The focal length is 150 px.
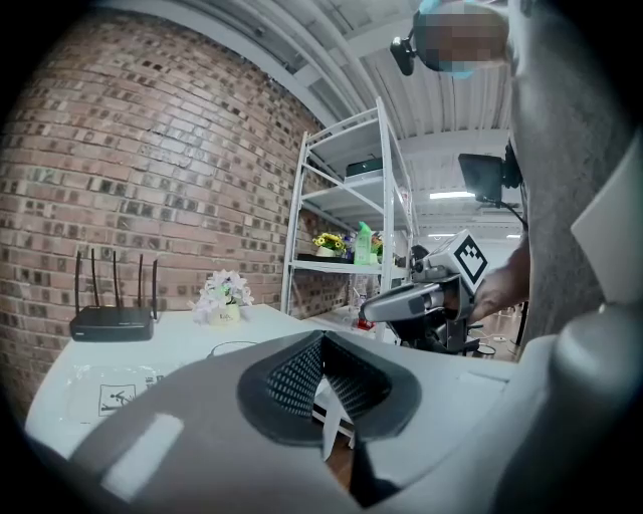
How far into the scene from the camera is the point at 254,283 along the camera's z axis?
0.783m

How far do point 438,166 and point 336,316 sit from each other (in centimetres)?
307.8

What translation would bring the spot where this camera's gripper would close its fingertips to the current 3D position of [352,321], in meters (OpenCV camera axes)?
(0.210, 0.407, 0.870)

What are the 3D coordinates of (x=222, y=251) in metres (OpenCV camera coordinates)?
(-0.464, -0.017, 0.644)

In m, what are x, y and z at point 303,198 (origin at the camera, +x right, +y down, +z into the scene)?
(-0.108, -0.372, 0.947)

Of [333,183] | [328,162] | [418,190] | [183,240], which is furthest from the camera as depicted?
[418,190]

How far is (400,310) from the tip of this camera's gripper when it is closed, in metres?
0.098

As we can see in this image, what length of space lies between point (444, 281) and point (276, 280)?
87.1cm

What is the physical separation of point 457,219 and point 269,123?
205.72 inches

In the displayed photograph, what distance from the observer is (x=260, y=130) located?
73.3cm

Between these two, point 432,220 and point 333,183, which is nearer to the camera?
point 333,183

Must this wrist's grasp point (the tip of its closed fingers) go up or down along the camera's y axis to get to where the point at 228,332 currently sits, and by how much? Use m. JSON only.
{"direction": "down", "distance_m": 0.208}

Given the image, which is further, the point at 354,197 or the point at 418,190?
the point at 418,190

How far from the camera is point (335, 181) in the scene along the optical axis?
0.746 metres

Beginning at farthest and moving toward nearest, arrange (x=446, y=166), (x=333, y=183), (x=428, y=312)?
1. (x=446, y=166)
2. (x=333, y=183)
3. (x=428, y=312)

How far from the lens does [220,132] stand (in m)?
0.557

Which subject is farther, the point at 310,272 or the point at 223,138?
the point at 310,272

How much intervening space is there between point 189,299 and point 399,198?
1129mm

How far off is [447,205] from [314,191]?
4.035 meters

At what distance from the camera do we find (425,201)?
10.914ft

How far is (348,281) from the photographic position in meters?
1.621

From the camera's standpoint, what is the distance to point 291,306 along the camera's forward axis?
3.298 ft

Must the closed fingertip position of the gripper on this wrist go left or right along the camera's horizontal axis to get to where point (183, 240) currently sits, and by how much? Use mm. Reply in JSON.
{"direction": "left", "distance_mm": 581}

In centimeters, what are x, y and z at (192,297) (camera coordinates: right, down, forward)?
(-55.9, 18.6, 53.1)

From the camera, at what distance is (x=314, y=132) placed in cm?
111.4

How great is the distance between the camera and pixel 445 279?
0.498 ft

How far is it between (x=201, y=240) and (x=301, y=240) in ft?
2.083
